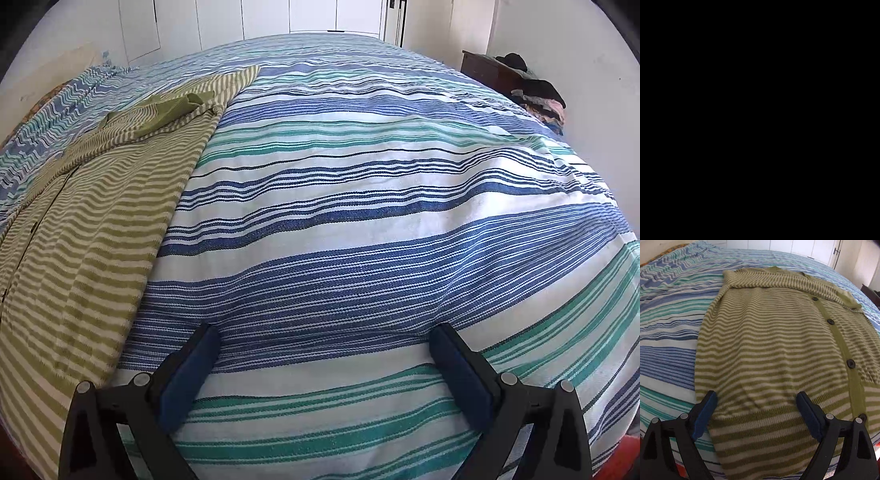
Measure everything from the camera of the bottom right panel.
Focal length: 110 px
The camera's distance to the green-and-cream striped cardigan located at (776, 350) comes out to 123 mm.
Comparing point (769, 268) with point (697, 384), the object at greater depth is point (769, 268).
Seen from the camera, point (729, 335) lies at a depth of 132 mm.
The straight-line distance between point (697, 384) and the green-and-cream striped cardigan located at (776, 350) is 90 mm.
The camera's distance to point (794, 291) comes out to 221 mm.
